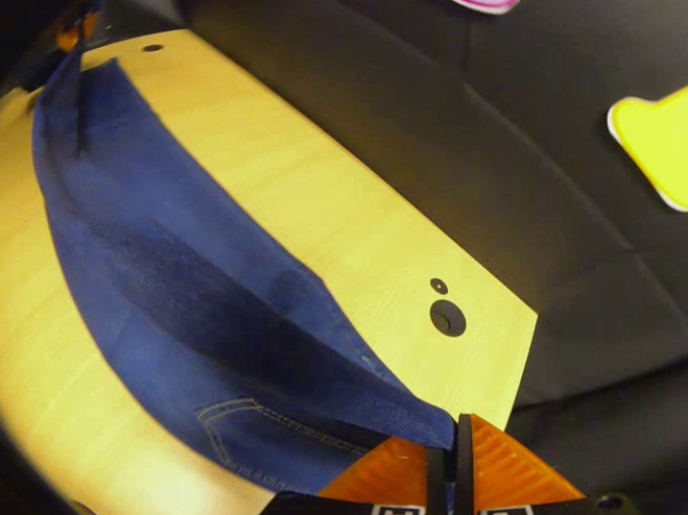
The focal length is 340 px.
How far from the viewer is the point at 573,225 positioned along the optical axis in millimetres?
312

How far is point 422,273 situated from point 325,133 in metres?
0.28

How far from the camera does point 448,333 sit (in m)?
0.36

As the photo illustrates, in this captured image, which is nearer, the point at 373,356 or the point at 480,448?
the point at 480,448

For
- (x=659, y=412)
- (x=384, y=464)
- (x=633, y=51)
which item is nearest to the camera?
(x=384, y=464)

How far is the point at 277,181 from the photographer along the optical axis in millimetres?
394

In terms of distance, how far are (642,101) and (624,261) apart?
223 mm

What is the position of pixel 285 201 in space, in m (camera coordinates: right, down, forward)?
(-0.071, -0.072, 0.382)

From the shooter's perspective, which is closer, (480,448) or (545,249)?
(480,448)

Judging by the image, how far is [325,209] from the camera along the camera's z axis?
39.9cm

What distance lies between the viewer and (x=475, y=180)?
14.28 inches

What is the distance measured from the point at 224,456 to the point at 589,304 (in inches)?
18.60

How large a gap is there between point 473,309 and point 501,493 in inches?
14.11

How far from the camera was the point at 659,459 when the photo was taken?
23.1 cm

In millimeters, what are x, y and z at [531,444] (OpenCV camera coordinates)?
(320, 406, 457)

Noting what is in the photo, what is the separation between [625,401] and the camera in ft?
1.14

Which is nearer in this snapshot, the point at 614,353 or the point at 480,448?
the point at 480,448

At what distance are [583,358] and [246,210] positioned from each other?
552 millimetres

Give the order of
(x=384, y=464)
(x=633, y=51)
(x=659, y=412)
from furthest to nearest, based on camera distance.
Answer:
(x=659, y=412) > (x=633, y=51) > (x=384, y=464)

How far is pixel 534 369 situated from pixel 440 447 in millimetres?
518

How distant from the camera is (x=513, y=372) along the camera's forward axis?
0.35 metres

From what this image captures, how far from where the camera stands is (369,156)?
0.45 metres

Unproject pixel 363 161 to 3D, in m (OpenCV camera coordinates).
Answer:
(0.023, -0.158, 0.466)
